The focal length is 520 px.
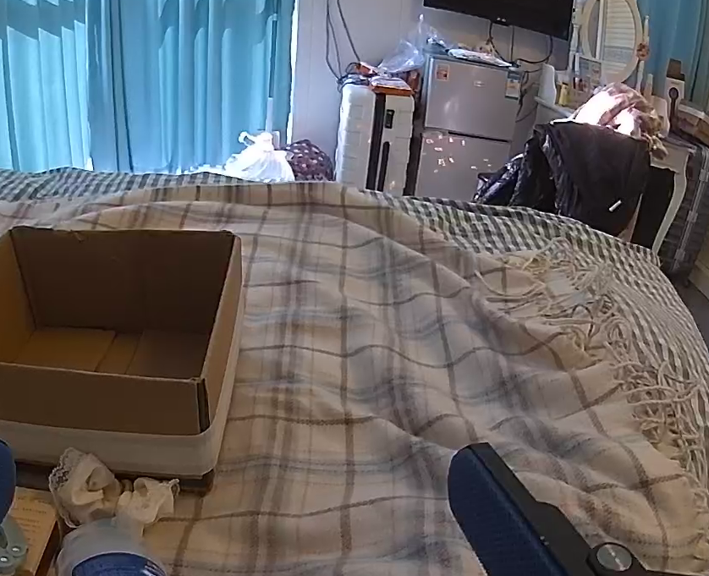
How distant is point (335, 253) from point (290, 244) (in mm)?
55

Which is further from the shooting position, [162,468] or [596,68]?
[596,68]

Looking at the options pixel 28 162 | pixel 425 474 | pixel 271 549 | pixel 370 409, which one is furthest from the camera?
pixel 28 162

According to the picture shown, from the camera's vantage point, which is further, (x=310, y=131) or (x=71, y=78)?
(x=310, y=131)

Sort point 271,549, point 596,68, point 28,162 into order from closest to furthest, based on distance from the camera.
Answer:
point 271,549 → point 28,162 → point 596,68

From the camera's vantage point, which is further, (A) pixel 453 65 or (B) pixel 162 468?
(A) pixel 453 65

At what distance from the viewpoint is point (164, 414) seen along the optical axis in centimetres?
28.4

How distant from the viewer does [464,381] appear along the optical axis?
0.434m

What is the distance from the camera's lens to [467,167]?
83.75 inches

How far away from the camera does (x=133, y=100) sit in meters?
2.271

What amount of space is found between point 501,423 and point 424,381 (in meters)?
0.077

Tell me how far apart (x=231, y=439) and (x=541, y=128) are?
136.9 centimetres

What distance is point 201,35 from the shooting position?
2.178m

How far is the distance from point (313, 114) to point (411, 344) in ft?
6.767

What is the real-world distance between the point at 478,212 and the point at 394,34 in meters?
1.707

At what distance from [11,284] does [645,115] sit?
5.202 feet

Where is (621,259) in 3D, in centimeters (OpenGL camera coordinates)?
(44.4, 4.6, -77.9)

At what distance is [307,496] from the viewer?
330 mm

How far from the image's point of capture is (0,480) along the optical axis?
0.082 m

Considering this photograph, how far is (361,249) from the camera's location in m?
0.609

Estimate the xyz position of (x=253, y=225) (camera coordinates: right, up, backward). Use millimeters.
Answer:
(-125, 79, -643)

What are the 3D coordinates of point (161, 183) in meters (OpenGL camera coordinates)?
(-0.287, 0.160, -0.738)

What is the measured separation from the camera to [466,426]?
0.357 m
